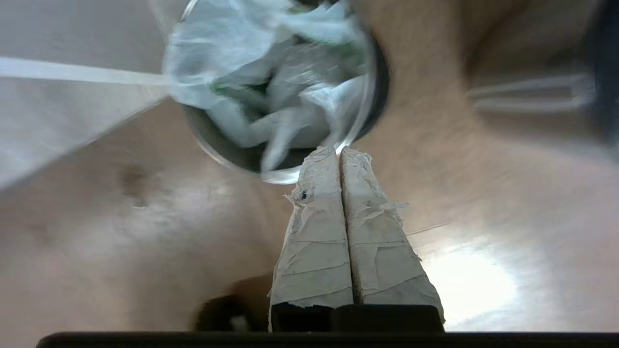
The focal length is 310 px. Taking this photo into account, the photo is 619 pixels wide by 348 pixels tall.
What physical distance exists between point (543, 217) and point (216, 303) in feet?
2.249

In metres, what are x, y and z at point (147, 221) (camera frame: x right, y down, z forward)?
(-0.385, 0.115, 0.739)

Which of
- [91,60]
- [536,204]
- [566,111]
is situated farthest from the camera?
[536,204]

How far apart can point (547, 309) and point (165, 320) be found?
85.2cm

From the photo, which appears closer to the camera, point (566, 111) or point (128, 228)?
point (566, 111)

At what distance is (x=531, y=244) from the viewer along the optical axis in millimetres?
545

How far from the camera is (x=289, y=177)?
1.012 feet

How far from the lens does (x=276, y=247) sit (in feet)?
2.193

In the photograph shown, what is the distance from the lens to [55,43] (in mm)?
404

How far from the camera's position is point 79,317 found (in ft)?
2.842

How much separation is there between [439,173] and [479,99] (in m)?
0.140

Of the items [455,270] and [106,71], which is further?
[455,270]

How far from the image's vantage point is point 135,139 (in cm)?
69.8

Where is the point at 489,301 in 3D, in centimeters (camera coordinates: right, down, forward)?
(34.0, 24.4, 58.4)

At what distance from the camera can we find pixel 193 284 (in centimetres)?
74.9

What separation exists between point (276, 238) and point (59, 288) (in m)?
0.667

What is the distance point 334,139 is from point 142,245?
2.155 feet

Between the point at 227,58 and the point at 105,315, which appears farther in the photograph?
the point at 105,315

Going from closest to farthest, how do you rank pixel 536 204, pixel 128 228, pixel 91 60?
1. pixel 91 60
2. pixel 536 204
3. pixel 128 228

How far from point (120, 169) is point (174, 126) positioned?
0.188 m

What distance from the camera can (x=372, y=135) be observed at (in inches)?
22.53

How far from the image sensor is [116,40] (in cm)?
50.4

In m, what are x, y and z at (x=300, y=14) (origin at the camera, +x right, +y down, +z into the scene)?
(-0.010, -0.161, 0.318)
